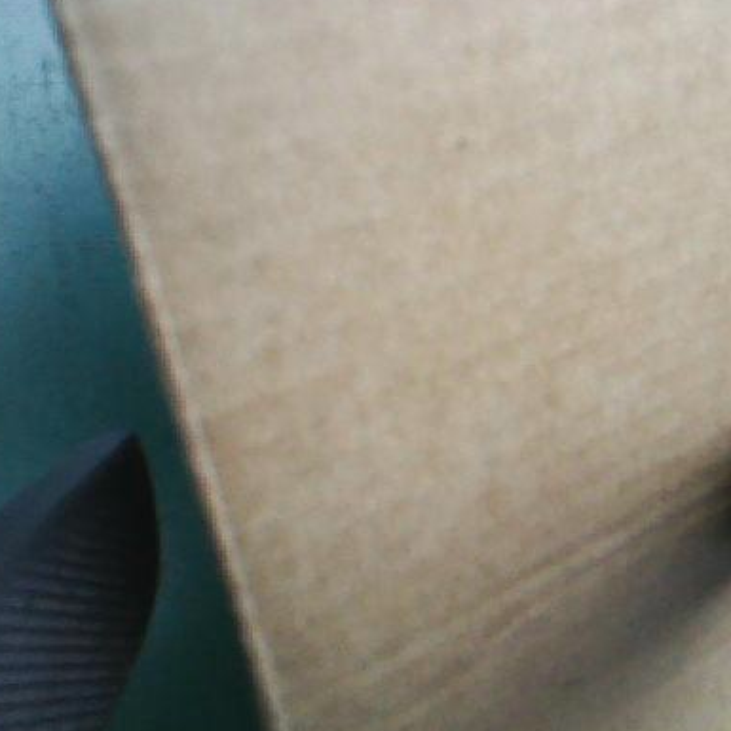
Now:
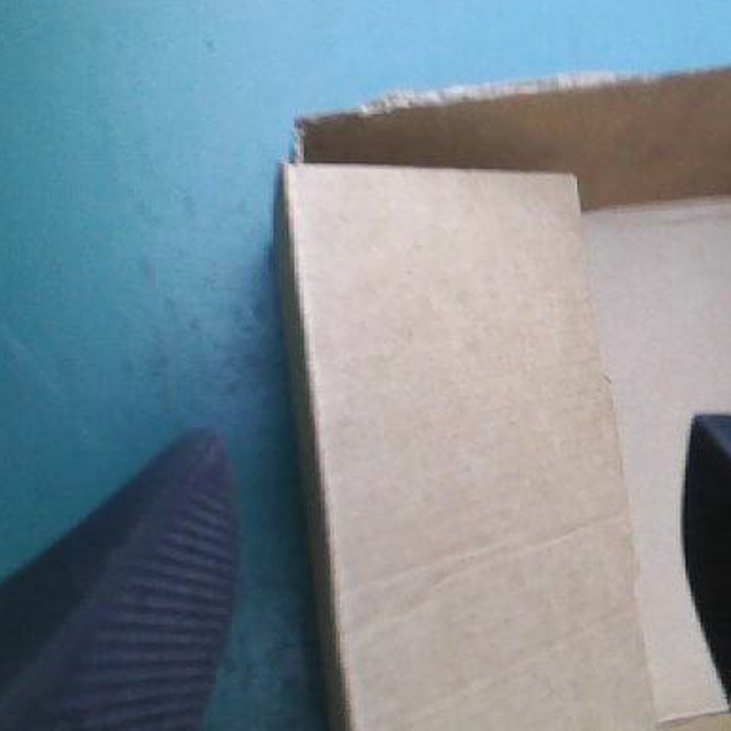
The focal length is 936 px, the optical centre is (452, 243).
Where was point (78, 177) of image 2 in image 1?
out of view
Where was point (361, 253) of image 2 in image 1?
out of view
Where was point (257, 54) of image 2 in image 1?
out of view
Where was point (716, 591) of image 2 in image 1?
on the gripper
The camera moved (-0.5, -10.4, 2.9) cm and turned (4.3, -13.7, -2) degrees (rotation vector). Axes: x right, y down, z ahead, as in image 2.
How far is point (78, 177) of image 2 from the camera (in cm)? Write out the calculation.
Match in image 1: out of view, so can't triangulate
Depth by eye ≈ 30.5 cm
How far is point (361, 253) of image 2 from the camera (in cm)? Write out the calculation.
Match in image 1: out of view, so can't triangulate
Depth by eye ≈ 21.8 cm
